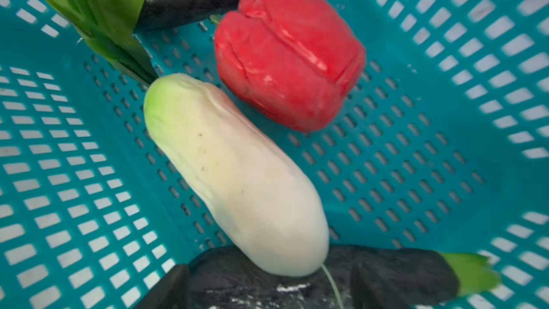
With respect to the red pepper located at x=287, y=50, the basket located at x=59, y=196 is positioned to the left in the frame.
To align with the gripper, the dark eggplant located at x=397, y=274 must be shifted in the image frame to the left.
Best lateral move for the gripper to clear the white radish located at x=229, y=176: right.
